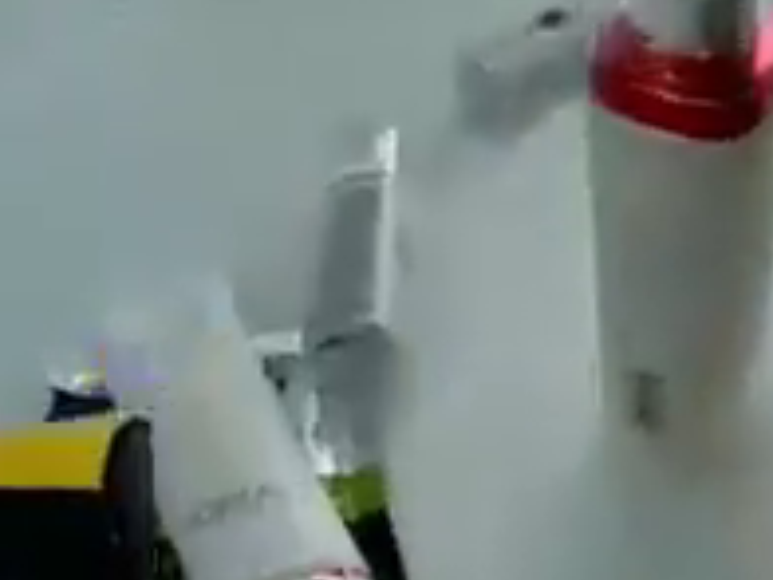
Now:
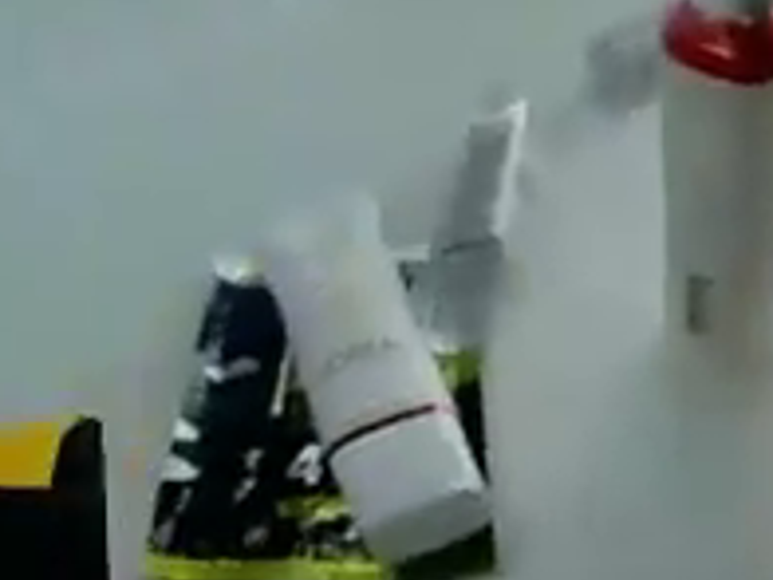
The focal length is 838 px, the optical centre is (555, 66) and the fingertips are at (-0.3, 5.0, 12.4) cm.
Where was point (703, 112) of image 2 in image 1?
[645, 157]
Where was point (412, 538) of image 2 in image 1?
out of view
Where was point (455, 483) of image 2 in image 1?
out of view
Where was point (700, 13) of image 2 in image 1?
[643, 37]
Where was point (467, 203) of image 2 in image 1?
[339, 279]
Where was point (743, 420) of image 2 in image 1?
[713, 538]
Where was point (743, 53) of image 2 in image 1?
[704, 91]
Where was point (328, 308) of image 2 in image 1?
[183, 429]
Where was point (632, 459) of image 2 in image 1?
out of view
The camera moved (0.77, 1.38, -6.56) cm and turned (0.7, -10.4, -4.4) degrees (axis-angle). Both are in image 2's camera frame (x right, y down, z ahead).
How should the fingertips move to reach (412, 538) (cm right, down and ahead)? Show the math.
In image 1: out of view, so can't triangulate
Estimated depth ~ 20.8 cm
Right of the camera ~ -4.1 cm
Down from the camera ~ 13.4 cm
Offset = (right, down, depth) - fingertips = (-4.1, 13.4, 20.8) - (-0.3, 5.0, 12.4) = (-3.8, 8.4, 8.4) cm
Would the fingertips close on that exact spot? no
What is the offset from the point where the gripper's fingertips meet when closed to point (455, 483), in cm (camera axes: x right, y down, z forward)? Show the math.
In image 1: out of view, so can't triangulate
Estimated depth ~ 21.1 cm
Right of the camera ~ -2.8 cm
Down from the camera ~ 11.6 cm
Offset = (right, down, depth) - fingertips = (-2.8, 11.6, 21.1) - (-0.3, 5.0, 12.4) = (-2.5, 6.6, 8.7) cm
Would the fingertips close on that exact spot? no
